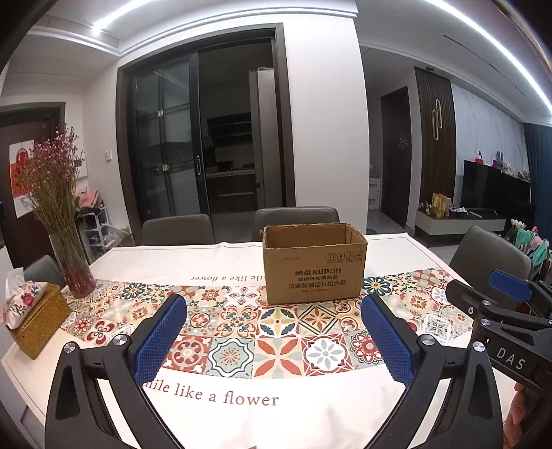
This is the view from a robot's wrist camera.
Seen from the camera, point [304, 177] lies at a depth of 5 feet.
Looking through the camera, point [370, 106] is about 10 feet away.
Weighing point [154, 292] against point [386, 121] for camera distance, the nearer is point [154, 292].
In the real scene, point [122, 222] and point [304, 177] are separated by 6 feet, point to point.
